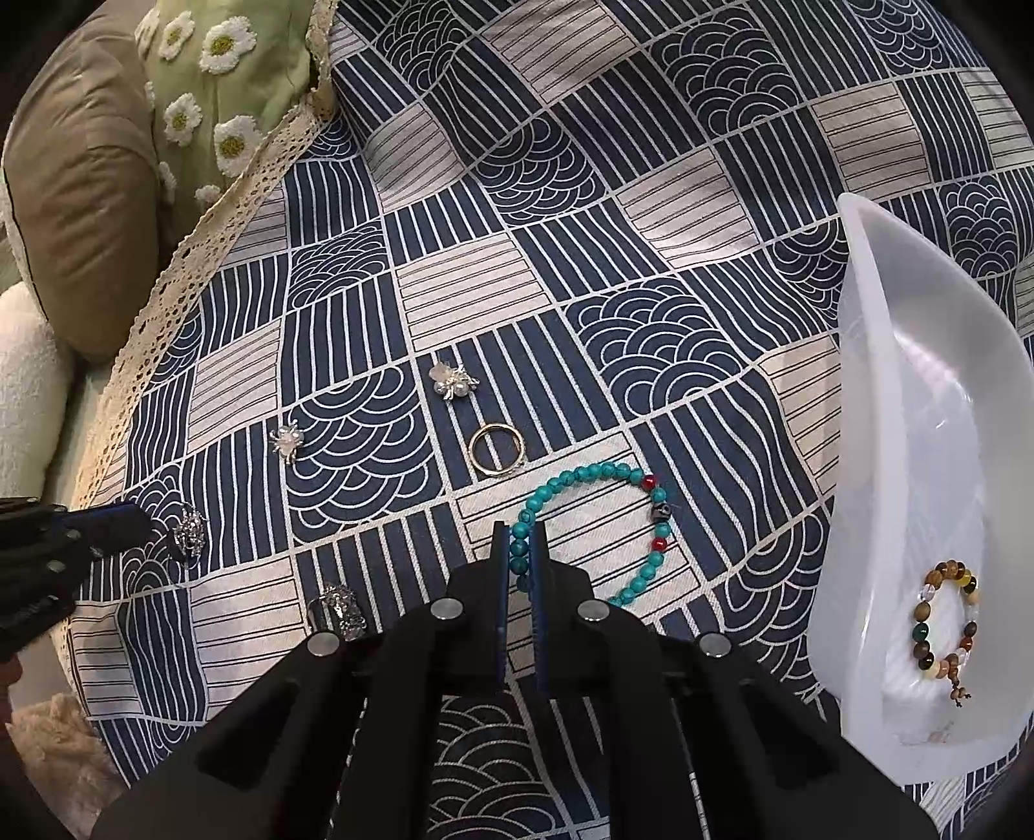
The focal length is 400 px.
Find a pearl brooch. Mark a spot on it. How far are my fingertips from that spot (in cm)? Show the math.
Where the fingertips would meet: at (518, 540), depth ≈ 12.9 cm
Pearl brooch: at (453, 382), depth ≈ 16.9 cm
Ahead = object depth − fingertip depth = 16.9 − 12.9 = 4.0 cm
Right of the fingertips ≈ -2.8 cm
Down from the fingertips ≈ -5.7 cm
Straight-line distance = √(ahead² + right² + down²) = √(4.0² + (-2.8)² + (-5.7)²) = 7.5 cm
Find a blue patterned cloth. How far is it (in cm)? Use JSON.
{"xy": [582, 194], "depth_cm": 22.7}
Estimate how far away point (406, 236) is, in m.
0.235
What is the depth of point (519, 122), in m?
0.204
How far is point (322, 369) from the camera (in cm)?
18.9
